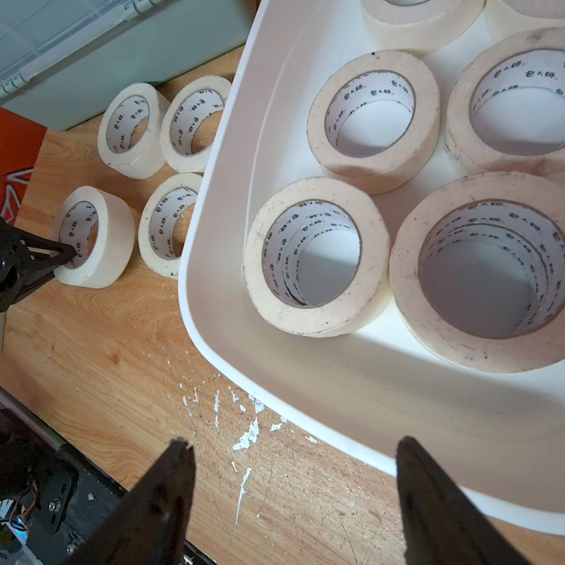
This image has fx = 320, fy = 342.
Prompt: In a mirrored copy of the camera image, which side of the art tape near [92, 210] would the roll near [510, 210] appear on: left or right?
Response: left

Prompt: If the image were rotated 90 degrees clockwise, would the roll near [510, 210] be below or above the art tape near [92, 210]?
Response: below

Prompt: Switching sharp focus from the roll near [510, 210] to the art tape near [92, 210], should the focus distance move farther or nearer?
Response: farther

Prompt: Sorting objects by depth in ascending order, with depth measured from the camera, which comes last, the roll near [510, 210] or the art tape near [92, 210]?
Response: the art tape

